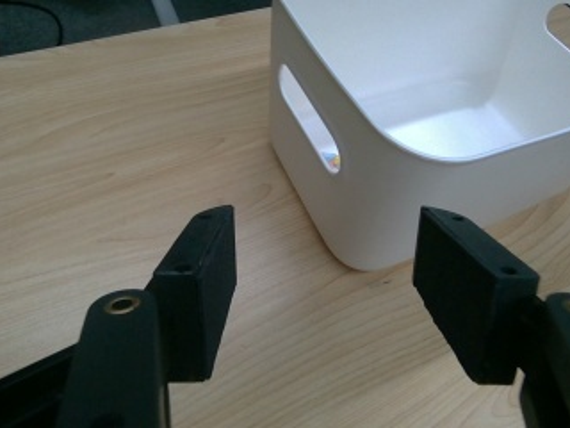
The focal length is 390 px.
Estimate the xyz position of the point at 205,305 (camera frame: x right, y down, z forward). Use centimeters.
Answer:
(-1.6, 1.8, 7.6)

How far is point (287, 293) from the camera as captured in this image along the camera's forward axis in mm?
283

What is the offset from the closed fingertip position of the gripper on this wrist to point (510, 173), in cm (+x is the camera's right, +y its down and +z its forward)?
(10.8, -2.9, 8.9)

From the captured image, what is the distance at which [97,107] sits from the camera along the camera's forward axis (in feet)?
1.171

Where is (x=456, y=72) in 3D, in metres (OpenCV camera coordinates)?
(0.179, -0.148, 0.400)

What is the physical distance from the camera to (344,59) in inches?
13.21

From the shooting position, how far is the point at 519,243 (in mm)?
324

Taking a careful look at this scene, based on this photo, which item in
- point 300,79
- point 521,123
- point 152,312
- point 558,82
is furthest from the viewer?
point 521,123

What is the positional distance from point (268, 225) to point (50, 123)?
0.216 meters

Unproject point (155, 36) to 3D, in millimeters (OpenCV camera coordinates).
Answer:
(-139, -191, 417)

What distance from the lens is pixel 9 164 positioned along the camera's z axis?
0.317m

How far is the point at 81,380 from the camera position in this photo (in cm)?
5.3

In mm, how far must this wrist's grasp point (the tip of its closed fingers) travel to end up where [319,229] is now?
180

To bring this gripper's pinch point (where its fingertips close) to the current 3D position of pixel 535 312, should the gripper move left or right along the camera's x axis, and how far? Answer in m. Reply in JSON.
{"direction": "right", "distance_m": 0.035}

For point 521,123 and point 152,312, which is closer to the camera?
point 152,312

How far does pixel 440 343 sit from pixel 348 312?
0.069 meters

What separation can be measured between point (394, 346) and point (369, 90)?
24.0 centimetres

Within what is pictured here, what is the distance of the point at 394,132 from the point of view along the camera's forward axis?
36.7 centimetres

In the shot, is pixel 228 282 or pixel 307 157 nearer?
pixel 228 282

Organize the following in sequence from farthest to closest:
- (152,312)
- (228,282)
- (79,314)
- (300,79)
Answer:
(79,314), (300,79), (228,282), (152,312)

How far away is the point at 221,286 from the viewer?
0.288 ft

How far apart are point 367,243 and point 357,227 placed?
1.7 cm

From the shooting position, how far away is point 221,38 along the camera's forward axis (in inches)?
16.77

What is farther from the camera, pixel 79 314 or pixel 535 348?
pixel 79 314

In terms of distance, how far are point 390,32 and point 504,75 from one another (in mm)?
134

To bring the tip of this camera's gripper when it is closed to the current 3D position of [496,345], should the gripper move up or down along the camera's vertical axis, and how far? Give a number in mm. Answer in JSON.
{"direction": "down", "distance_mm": 18}

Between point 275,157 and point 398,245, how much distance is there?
14.6 centimetres
